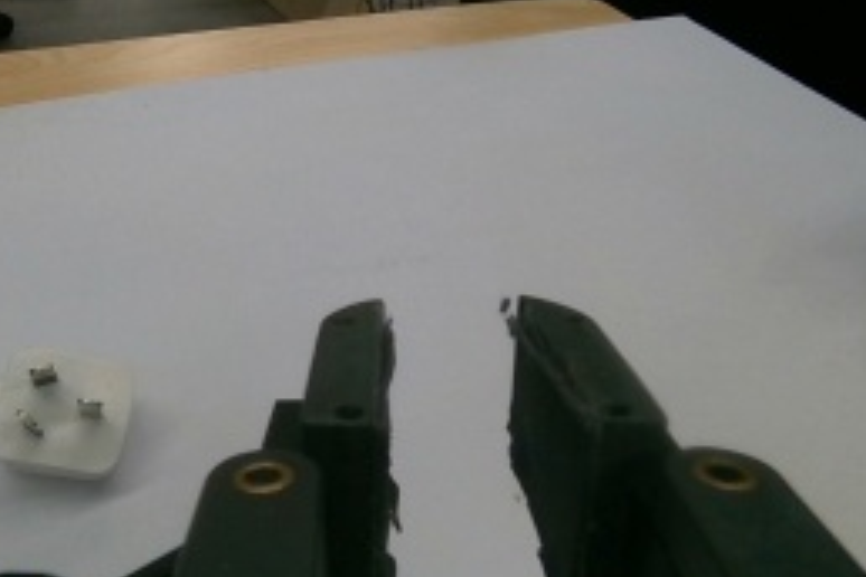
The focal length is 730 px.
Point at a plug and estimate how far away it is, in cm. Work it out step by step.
Pixel: (65, 394)
Opposite edges: (47, 475), (75, 358)
Size in pixels = √((75 - 47)² + (475 - 358)²) = 120 px
True size ≈ 3.4 cm
Distance = focal length · true size / size in pixels = 730 · 3.4 / 120 = 20.7 cm
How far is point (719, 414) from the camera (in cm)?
28.6
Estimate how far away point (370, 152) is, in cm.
38.3
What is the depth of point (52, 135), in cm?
34.7
